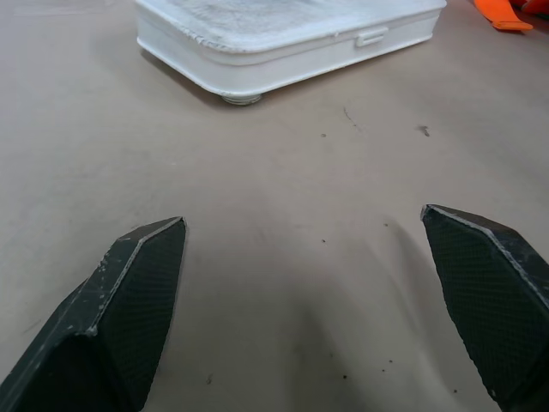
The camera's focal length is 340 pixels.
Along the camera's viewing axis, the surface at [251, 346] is 8.9 centimetres out.
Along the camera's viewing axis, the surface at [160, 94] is 16.7 centimetres out.
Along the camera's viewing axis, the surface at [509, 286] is 6.3 centimetres out.
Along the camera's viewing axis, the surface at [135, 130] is 14.5 centimetres out.
